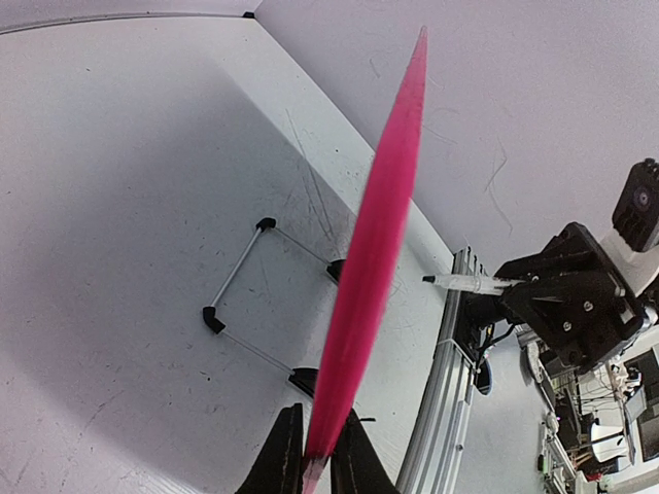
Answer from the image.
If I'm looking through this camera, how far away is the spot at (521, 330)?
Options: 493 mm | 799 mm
799 mm
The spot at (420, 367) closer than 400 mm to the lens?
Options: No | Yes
No
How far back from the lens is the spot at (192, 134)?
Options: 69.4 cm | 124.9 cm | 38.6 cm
38.6 cm
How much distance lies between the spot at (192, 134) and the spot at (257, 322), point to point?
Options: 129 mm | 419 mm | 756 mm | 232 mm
232 mm
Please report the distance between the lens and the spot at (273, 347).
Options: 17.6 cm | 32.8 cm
32.8 cm
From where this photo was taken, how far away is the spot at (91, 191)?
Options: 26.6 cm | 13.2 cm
26.6 cm
